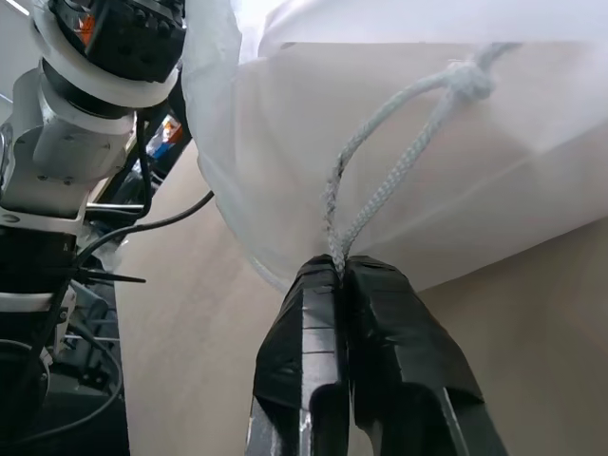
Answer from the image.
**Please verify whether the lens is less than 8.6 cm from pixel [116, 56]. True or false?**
false

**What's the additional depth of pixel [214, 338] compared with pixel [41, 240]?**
approximately 4.0 cm

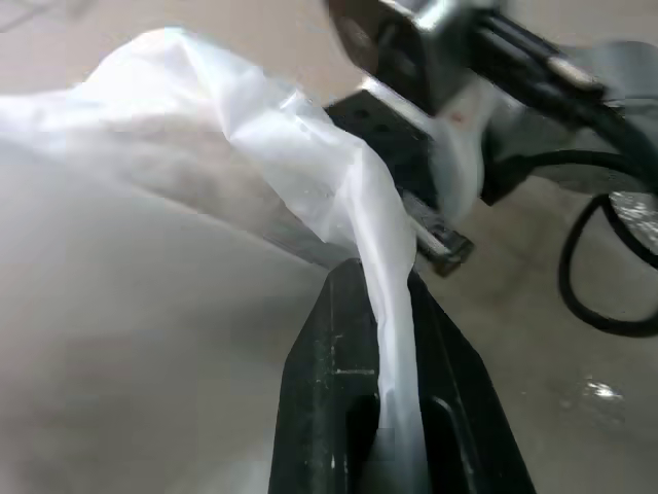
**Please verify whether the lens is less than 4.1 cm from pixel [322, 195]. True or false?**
false

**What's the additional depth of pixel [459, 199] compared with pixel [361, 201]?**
approximately 7.6 cm

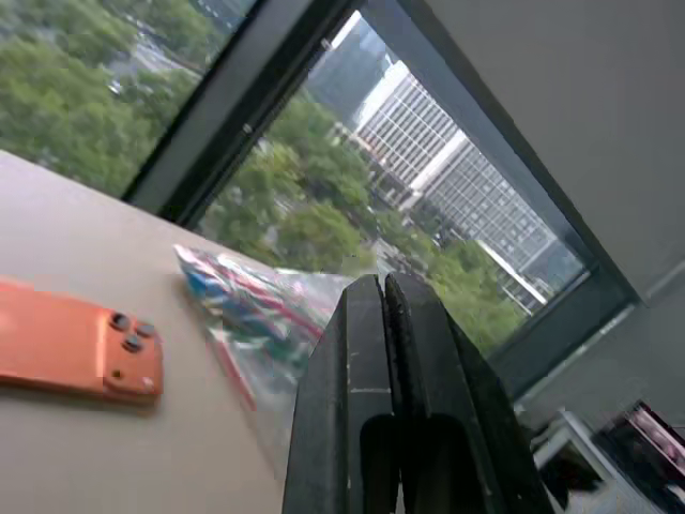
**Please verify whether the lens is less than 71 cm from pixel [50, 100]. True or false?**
false

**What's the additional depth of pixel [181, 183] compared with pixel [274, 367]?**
approximately 45.4 cm

